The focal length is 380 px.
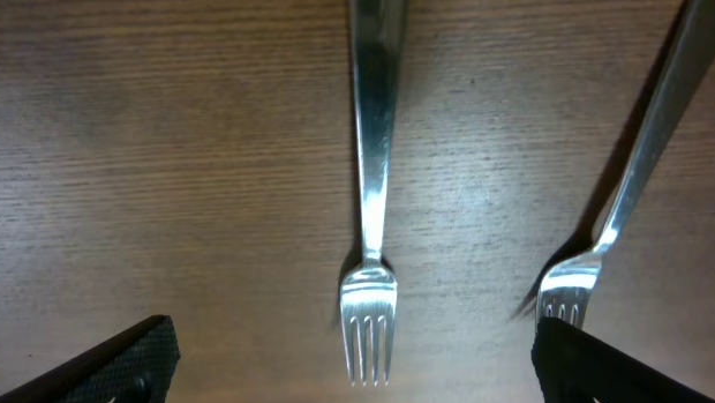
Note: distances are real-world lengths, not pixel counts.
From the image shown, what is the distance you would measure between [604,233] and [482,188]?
0.059 meters

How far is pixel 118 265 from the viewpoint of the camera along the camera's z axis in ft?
0.519

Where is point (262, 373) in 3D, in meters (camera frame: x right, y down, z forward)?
(-0.054, 0.098, 0.213)

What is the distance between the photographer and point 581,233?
0.534 ft

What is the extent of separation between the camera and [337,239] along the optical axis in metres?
0.156

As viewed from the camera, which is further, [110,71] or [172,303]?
[172,303]

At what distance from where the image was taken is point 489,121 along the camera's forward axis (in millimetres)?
129

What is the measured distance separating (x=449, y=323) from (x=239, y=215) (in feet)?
0.395

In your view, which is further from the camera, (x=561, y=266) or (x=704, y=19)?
(x=561, y=266)

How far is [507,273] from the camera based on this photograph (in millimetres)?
175

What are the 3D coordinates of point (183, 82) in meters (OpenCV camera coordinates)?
(-0.054, -0.037, 0.115)

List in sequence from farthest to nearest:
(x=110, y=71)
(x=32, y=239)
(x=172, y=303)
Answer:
(x=172, y=303)
(x=32, y=239)
(x=110, y=71)

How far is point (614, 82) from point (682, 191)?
0.214 feet

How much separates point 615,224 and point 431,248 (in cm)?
7.4

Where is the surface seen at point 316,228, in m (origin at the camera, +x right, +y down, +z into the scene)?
(-0.017, 0.011, 0.152)

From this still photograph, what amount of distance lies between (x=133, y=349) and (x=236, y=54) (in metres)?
0.083

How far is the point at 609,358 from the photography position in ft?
0.232

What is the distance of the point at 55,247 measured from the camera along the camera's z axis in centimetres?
15.1

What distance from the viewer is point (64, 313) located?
0.570ft

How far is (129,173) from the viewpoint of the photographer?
132 mm

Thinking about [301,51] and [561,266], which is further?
[561,266]

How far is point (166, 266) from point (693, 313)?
0.877ft

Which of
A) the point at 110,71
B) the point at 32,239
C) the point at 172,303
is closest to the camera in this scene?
the point at 110,71
